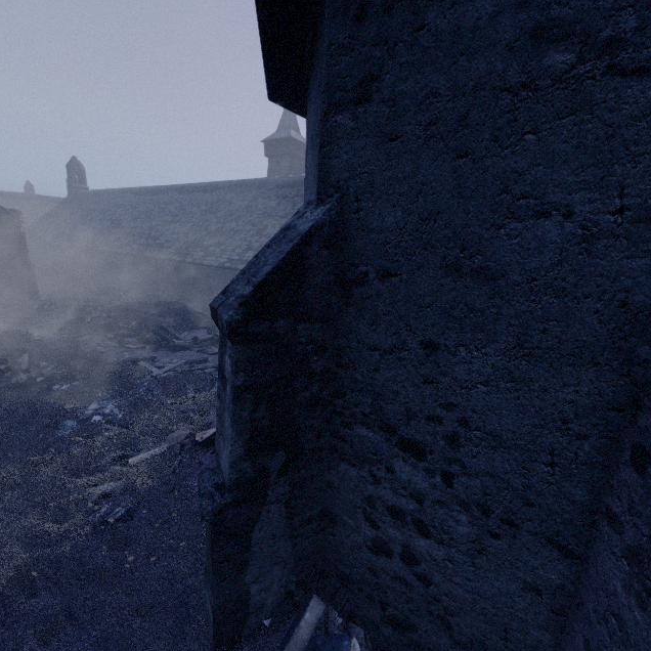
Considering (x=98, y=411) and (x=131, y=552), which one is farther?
(x=98, y=411)

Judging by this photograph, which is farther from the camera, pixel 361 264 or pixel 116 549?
pixel 116 549

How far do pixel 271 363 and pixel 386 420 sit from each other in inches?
48.1

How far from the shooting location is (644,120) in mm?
1861

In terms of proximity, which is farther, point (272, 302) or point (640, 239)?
point (272, 302)

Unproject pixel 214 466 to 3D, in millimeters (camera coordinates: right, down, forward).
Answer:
(-1191, 1509, 3506)

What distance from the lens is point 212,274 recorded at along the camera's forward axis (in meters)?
20.8

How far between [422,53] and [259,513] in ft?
14.0

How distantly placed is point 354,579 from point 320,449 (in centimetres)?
163

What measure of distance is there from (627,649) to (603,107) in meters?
3.17

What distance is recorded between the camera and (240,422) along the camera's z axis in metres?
2.95

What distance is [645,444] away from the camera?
194 cm

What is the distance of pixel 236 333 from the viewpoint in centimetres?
269

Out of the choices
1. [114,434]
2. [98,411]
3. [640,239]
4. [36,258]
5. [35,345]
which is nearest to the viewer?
[640,239]

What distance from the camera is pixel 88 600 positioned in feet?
13.2

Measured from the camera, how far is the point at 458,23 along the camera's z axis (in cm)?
226

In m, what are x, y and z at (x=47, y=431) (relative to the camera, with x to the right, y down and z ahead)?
(-6.21, 2.37, 7.30)

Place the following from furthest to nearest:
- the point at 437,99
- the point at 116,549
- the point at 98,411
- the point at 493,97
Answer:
the point at 98,411 > the point at 116,549 > the point at 437,99 > the point at 493,97

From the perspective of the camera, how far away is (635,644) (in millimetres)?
1859

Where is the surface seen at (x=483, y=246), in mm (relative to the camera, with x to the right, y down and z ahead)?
(1166, -585, 2420)

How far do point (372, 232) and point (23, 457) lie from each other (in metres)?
7.99

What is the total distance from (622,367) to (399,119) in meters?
2.36

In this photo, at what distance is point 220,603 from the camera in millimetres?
3363
